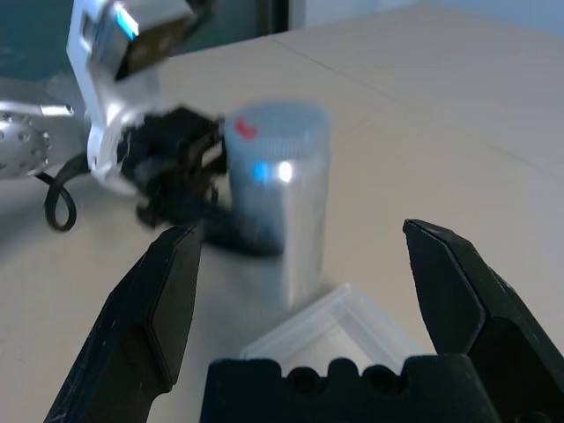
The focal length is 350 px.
What depth does the camera see the spot at <489, 368> at? No need to be exact. Say it as you would aloud.
Eight centimetres.
Who's closer to the camera, the spot at <114, 253> or the spot at <258, 325>?
The spot at <258, 325>.
From the camera's point of view, is the spot at <140, 330> more than 4 centimetres away?
Yes.
How far apart, point to point, are the spot at <114, 253> and the spot at <492, 192>? No need to be exact. Say it as you would aloud.
Forty-four centimetres.
Tell me the distance from the camera to the spot at <559, 223>. No need to be exact. Say it as you would aloud.
Thirty-eight centimetres.
